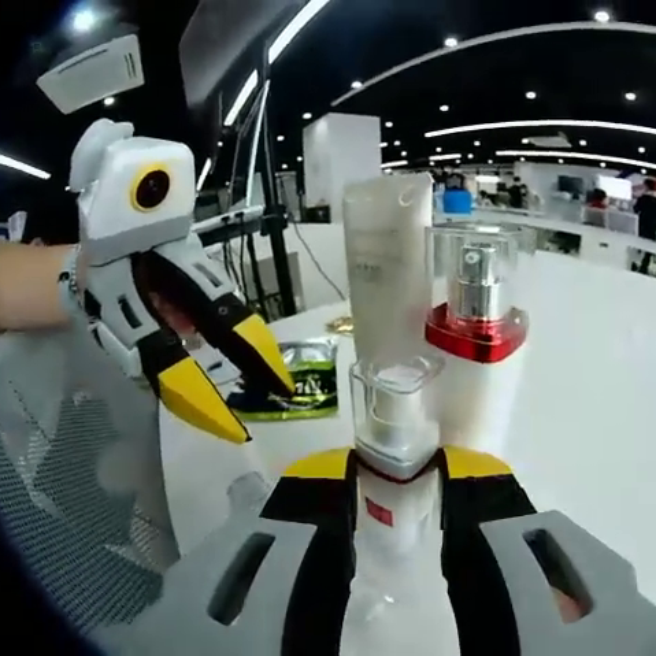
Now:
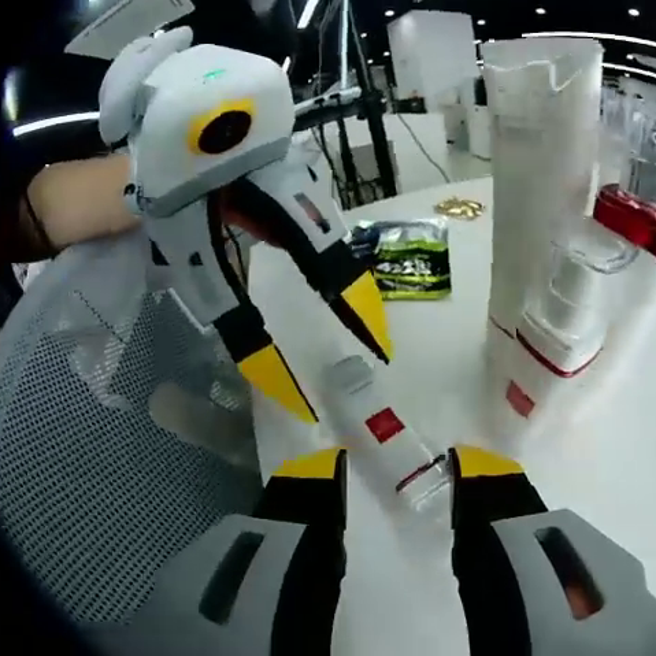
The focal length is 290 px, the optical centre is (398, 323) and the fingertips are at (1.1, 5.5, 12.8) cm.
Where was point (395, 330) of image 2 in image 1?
[287, 449]
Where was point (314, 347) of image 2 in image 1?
[217, 472]
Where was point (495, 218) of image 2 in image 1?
[354, 344]
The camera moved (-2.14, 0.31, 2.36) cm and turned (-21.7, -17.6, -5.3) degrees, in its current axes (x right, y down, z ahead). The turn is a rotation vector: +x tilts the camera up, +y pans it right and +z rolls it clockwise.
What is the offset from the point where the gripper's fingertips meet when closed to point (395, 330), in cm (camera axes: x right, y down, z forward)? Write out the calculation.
Match in image 1: (287, 449)
Lens distortion: too large to triangulate
Depth: about 22.1 cm
Right of the camera = (x - centre x) * depth / focal length = (395 - 398) * 22.1 / 290 = -0.2 cm
Down from the camera = (y - centre y) * depth / focal length = (330 - 323) * 22.1 / 290 = 0.5 cm
From the fingertips = (right, down, depth) - fingertips = (-0.2, 0.5, 22.1) - (1.1, 5.5, 12.8) = (-1.3, -5.0, 9.3) cm
Would the fingertips close on that exact spot? no
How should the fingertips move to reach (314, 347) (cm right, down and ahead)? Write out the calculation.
Match in image 1: (217, 472)
Lens distortion: too large to triangulate
Depth: about 21.9 cm
Right of the camera: about -6.6 cm
Down from the camera: about 1.8 cm
From the fingertips = (right, down, depth) - fingertips = (-6.6, 1.8, 21.9) - (1.1, 5.5, 12.8) = (-7.7, -3.7, 9.1) cm
Would the fingertips close on that exact spot? no
